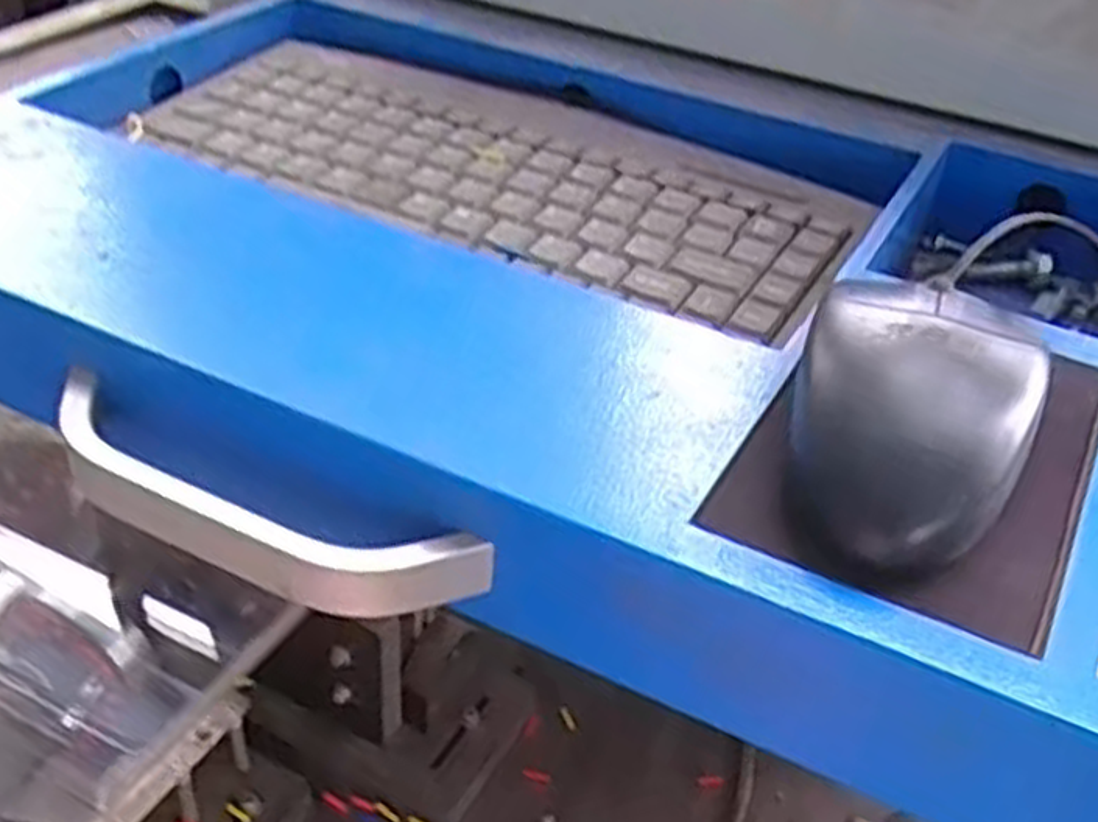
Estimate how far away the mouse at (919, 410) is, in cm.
27.8
